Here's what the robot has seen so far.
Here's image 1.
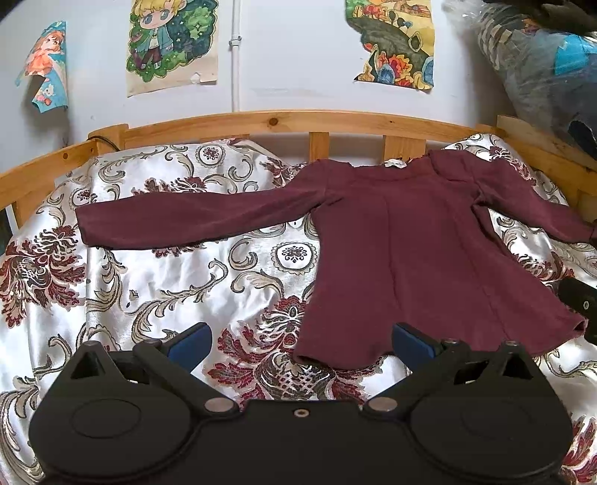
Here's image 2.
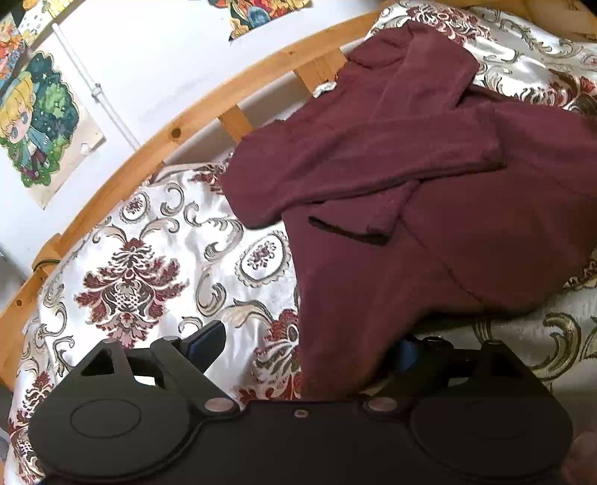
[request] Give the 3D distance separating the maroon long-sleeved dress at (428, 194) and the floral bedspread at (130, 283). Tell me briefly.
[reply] It comes to 364 millimeters.
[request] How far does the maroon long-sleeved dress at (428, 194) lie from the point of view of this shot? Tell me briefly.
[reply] Maybe 225 millimeters.
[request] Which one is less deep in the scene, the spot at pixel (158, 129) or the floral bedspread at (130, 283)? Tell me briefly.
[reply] the floral bedspread at (130, 283)
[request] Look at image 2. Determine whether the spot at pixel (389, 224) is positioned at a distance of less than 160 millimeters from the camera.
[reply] nope
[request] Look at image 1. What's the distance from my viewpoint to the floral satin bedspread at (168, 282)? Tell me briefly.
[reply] 323 millimeters.
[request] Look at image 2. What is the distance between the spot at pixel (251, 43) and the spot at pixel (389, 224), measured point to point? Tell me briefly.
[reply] Roughly 544 millimeters.
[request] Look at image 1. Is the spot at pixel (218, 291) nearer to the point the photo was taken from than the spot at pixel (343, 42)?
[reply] yep
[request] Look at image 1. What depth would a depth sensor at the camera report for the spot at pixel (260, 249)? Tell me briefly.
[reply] The camera is 398 millimeters from the spot at pixel (260, 249).
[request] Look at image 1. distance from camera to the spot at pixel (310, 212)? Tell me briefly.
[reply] I'd estimate 475 millimeters.
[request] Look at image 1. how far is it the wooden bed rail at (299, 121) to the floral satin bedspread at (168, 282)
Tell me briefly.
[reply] Roughly 459 millimeters.
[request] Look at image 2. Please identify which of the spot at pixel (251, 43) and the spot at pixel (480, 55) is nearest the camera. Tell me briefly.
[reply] That would be the spot at pixel (480, 55).
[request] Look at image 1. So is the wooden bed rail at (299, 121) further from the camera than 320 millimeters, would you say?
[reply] yep
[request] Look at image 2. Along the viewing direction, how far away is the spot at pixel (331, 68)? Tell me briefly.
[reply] About 491 millimeters from the camera.
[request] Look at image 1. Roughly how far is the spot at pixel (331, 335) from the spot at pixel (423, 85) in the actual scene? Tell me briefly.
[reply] Straight line: 720 millimeters.
